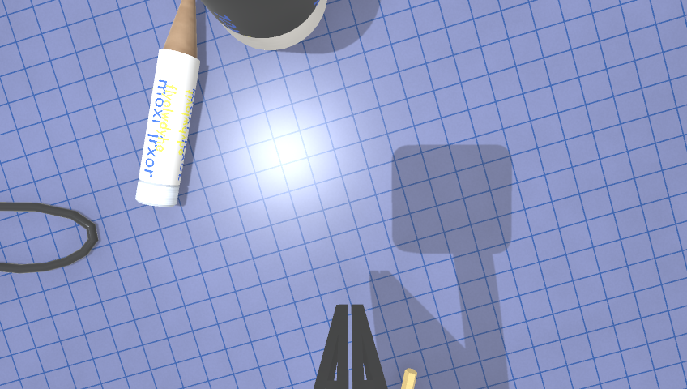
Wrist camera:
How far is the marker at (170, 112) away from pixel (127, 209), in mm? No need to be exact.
About 52 millimeters
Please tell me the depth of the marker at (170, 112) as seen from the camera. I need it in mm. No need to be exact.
About 153 millimeters
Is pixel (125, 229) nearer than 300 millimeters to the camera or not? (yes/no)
Yes
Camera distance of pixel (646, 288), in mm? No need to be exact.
About 168 millimeters
